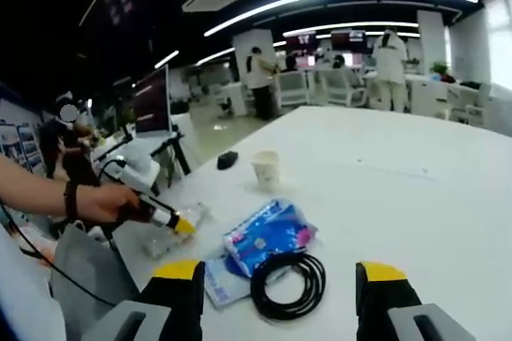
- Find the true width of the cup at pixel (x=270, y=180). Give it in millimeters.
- about 56 mm
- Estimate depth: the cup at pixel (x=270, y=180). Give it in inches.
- about 18.7 in
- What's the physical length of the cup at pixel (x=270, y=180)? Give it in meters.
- about 0.102 m
